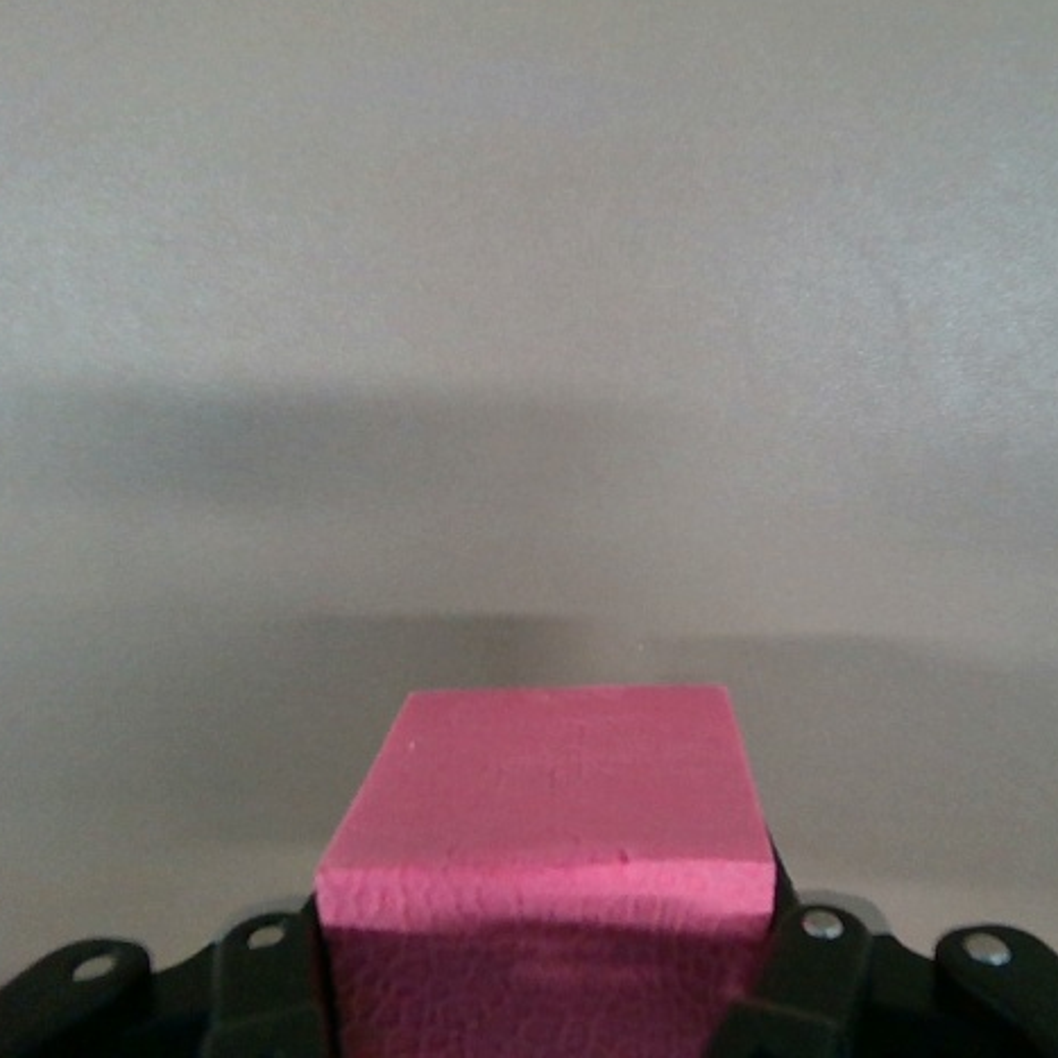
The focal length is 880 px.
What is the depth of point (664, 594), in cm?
24.1
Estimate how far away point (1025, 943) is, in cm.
10.6
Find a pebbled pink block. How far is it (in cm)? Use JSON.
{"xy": [544, 877], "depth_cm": 10.7}
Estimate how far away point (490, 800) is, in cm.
12.2
